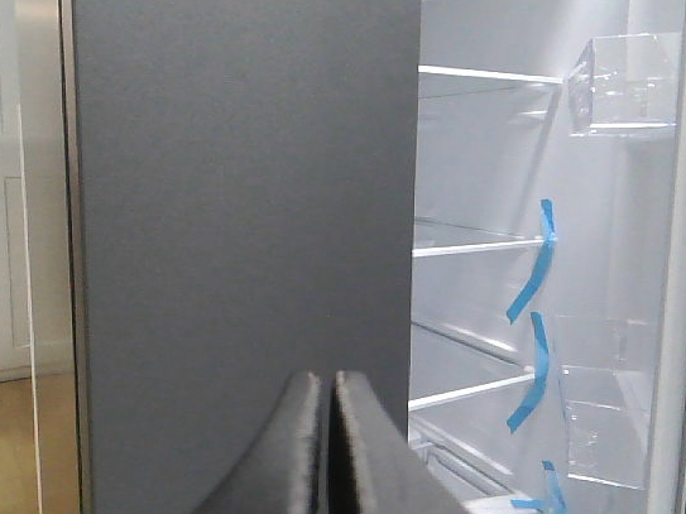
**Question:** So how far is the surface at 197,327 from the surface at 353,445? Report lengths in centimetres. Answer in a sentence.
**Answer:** The real-world distance between the surface at 197,327 and the surface at 353,445 is approximately 62.9 cm.

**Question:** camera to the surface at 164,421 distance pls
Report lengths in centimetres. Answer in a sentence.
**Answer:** The camera is separated from the surface at 164,421 by 69.1 cm.

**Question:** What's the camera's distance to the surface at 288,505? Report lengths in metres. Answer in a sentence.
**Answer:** From the viewpoint of this photo, the surface at 288,505 is 0.072 m away.

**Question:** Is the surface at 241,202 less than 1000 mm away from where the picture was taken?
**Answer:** Yes

